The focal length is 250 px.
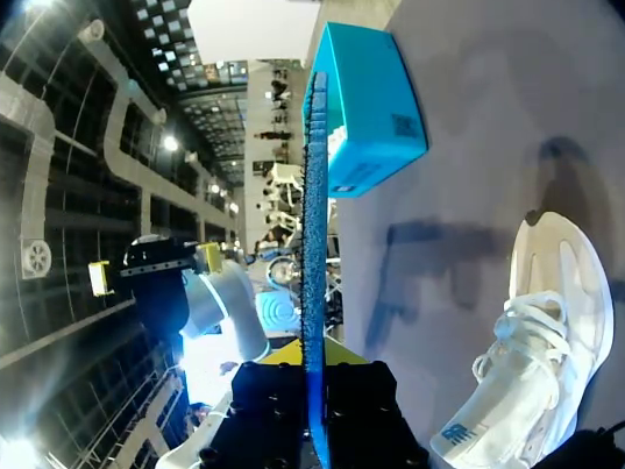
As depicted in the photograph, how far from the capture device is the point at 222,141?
292.56 inches

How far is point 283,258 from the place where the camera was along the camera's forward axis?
11.277ft

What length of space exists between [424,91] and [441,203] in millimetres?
192

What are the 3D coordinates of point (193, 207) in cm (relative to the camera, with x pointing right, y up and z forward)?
(-389.5, 92.0, 736.5)

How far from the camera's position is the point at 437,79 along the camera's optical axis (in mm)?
289

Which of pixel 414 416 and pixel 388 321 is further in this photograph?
pixel 388 321

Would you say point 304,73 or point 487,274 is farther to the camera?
point 304,73

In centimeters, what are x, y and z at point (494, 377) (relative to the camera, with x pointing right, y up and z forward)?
(12.6, -9.7, 11.3)

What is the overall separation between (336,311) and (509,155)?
3237 millimetres

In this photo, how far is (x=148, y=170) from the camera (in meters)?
5.638

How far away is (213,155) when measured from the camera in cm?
749.2

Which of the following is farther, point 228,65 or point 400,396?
point 228,65

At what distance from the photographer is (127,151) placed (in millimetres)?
4871

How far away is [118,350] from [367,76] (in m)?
7.152

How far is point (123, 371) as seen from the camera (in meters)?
4.233

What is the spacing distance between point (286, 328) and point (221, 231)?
17.055ft

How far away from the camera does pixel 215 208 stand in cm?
746.1

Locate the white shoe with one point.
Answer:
(549, 300)
